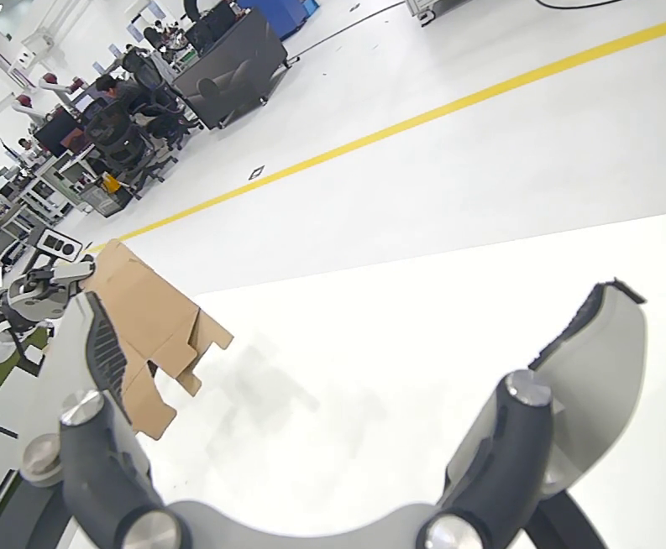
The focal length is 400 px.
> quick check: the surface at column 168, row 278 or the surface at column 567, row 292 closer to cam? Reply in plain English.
In the comparison between the surface at column 168, row 278 and the surface at column 567, row 292, the closer to the camera is the surface at column 567, row 292.
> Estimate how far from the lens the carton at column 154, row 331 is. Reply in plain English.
The carton at column 154, row 331 sits 44.6 cm from the camera.
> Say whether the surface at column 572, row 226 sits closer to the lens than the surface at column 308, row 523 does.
No
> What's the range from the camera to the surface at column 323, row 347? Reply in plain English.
The distance from the camera to the surface at column 323, row 347 is 56.8 cm.
